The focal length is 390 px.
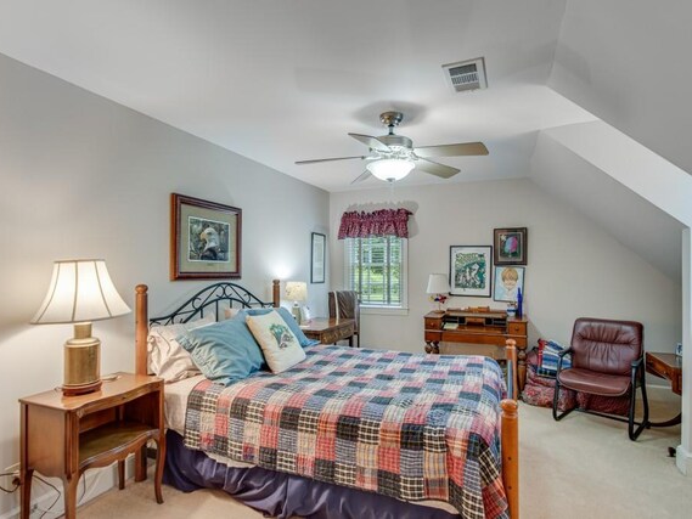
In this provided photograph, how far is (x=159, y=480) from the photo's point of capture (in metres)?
2.41

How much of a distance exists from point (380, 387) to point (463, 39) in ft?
6.48

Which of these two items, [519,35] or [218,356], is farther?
[218,356]

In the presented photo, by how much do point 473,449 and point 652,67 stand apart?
168cm

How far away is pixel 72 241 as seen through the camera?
2.45 metres

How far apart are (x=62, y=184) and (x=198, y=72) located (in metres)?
1.07

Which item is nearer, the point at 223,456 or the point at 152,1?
the point at 152,1

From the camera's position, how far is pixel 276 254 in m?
4.43

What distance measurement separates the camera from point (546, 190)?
4.46 meters

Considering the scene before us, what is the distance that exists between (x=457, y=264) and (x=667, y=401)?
2.61 meters

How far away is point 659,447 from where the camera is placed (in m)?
2.99

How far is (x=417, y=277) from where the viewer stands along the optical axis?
525 centimetres

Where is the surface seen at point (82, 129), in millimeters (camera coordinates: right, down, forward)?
(-1651, -816, 2510)

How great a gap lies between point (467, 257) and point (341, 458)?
11.6 ft

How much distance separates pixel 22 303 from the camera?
2.21 m

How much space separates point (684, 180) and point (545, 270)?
211cm

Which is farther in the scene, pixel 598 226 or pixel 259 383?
pixel 598 226

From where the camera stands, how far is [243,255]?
3.91m

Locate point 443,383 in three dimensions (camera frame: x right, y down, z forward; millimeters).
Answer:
(614, 779, 2420)

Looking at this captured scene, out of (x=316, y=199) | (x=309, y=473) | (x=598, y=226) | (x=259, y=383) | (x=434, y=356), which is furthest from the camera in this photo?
(x=316, y=199)

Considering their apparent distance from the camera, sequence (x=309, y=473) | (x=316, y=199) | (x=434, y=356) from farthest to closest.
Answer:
(x=316, y=199) → (x=434, y=356) → (x=309, y=473)

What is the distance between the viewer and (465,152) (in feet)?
8.49

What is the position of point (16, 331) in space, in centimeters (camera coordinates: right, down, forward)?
(-178, 39, 219)
